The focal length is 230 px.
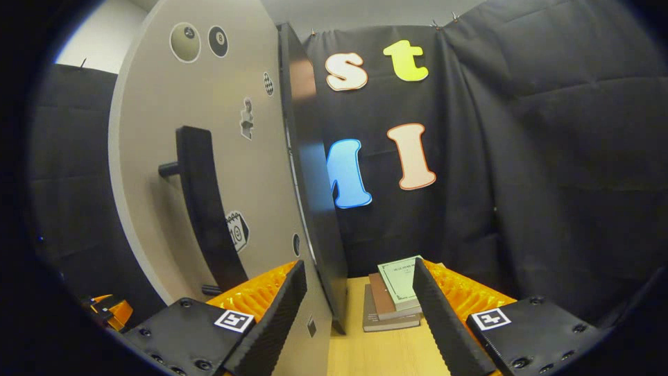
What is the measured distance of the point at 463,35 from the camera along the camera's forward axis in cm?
60.3

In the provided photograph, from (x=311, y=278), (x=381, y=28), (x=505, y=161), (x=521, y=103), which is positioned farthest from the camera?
(x=381, y=28)

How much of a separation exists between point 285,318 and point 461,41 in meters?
1.090

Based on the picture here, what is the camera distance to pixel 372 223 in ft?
2.696

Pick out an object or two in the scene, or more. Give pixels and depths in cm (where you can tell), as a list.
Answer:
- long black handle (205, 209)
- open cabinet door (219, 146): 19.9 cm

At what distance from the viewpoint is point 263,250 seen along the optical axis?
25.5 cm

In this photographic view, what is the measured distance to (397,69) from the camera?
30.07 inches

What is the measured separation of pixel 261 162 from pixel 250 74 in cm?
14.3

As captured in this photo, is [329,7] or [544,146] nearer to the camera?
[544,146]

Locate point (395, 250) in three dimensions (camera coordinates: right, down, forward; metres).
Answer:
(0.240, 0.286, 0.832)

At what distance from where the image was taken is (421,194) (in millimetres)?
799

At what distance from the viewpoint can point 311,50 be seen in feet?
2.557

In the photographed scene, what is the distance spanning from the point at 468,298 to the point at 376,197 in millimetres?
731

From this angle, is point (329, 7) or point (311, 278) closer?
point (311, 278)

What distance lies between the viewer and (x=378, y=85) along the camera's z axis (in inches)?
30.45

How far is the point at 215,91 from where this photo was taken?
187 millimetres

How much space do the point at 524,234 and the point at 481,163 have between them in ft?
1.167

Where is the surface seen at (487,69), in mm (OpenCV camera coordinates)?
(567, -501, 566)
